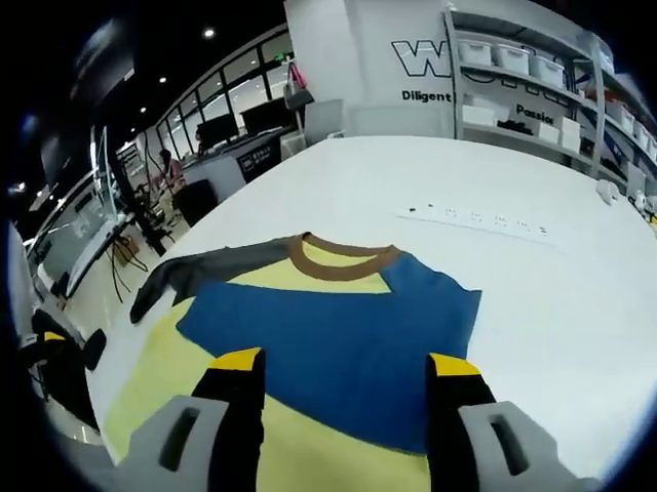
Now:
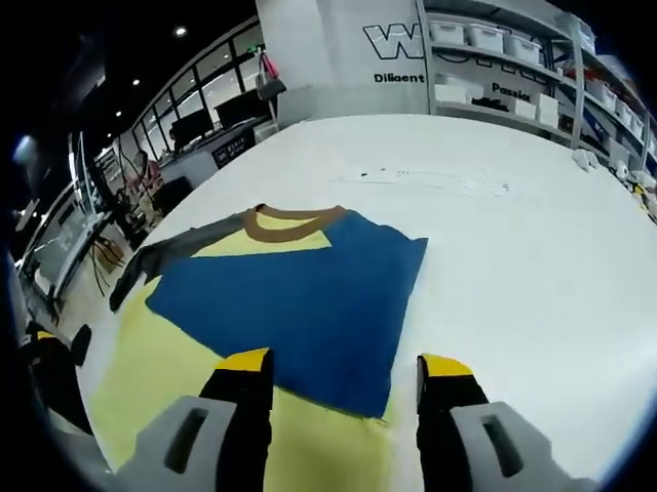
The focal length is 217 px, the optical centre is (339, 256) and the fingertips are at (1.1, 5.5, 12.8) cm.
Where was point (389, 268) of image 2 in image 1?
[447, 320]
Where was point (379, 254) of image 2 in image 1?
[437, 305]
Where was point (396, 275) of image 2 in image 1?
[454, 328]
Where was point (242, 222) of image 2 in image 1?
[287, 251]
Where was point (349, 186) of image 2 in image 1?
[397, 221]
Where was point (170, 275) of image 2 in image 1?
[205, 298]
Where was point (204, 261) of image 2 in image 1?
[245, 290]
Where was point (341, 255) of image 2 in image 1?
[399, 302]
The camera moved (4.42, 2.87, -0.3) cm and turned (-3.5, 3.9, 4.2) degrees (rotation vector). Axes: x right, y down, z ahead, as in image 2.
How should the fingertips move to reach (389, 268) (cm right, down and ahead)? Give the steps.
In image 1: (447, 320)
Lens distortion: too large to triangulate
Estimated depth ≈ 18.0 cm
Right of the camera = (x - centre x) × depth / focal length = (389 - 339) × 18.0 / 217 = 4.1 cm
Down from the camera = (y - centre y) × depth / focal length = (268 - 256) × 18.0 / 217 = 1.0 cm
From the fingertips = (right, down, depth) - fingertips = (4.1, 1.0, 18.0) - (1.1, 5.5, 12.8) = (3.0, -4.5, 5.2) cm
If I closed now, would that point be between the fingertips? no
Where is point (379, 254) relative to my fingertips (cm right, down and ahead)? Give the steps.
In image 1: (437, 305)
Lens distortion: too large to triangulate
Estimated depth ≈ 19.2 cm
Right of the camera = (x - centre x) × depth / focal length = (379 - 339) × 19.2 / 217 = 3.5 cm
Down from the camera = (y - centre y) × depth / focal length = (254 - 256) × 19.2 / 217 = -0.2 cm
From the fingertips = (right, down, depth) - fingertips = (3.5, -0.2, 19.2) - (1.1, 5.5, 12.8) = (2.4, -5.7, 6.4) cm
If I closed now, would that point be between the fingertips? no
